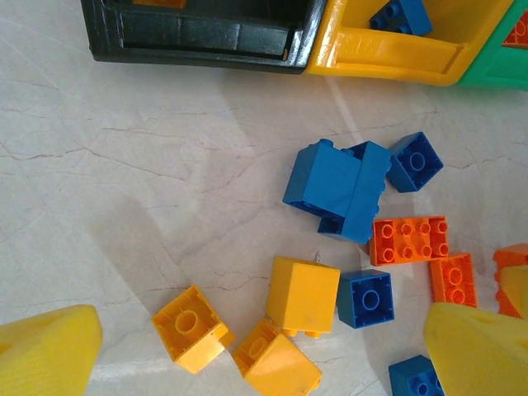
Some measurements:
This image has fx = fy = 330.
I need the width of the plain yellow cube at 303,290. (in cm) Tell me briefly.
Probably around 4.1 cm.
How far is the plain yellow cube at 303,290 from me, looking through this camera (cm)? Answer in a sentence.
The depth is 18.8 cm.
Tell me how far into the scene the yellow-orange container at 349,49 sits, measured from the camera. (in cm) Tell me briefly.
19.6 cm from the camera.
